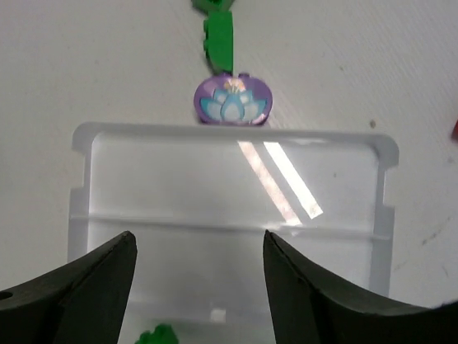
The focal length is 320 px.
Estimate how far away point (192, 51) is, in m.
0.29
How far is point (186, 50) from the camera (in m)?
0.29
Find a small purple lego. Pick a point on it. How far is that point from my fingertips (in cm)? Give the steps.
Where the fingertips would meet: pixel (199, 238), depth ≈ 14.9 cm
Small purple lego: pixel (227, 99), depth ≈ 25.9 cm
Forward = object depth - fingertip depth = 25.9 - 14.9 = 11.0 cm
Right of the fingertips ≈ 1.8 cm
Down from the fingertips ≈ -10.0 cm
Total distance = √(forward² + right² + down²) = √(11.0² + 1.8² + (-10.0)²) = 15.0 cm
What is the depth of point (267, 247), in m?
0.14
